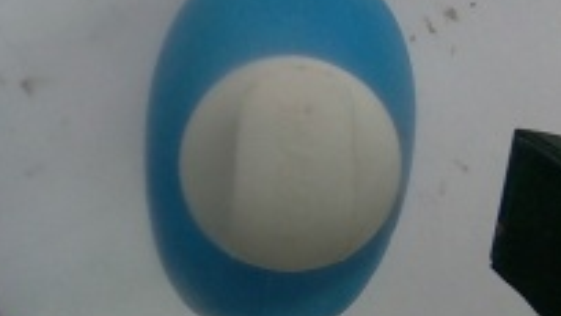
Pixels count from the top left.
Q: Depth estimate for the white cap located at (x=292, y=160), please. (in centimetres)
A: The depth is 8.5 cm.
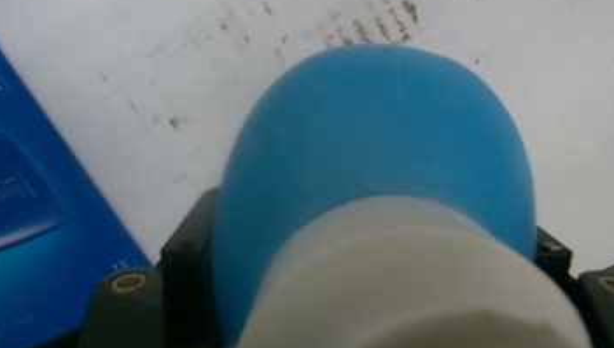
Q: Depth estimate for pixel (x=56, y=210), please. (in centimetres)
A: The depth is 23.9 cm.
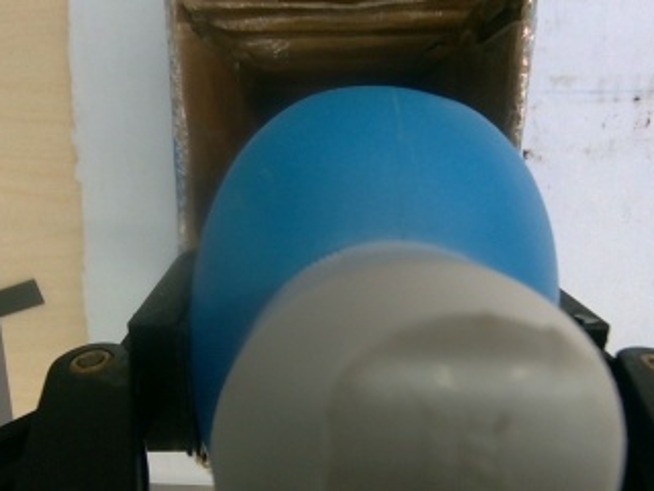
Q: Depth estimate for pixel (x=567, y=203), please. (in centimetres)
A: The depth is 30.8 cm.
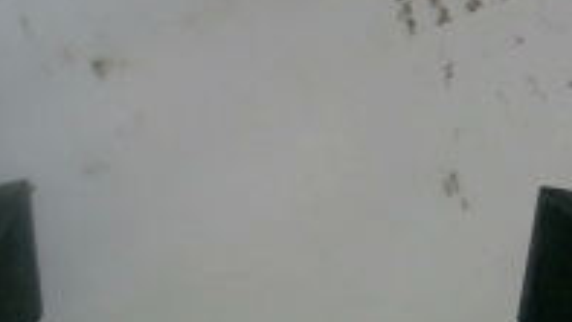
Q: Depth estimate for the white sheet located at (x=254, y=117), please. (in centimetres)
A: The depth is 24.6 cm.
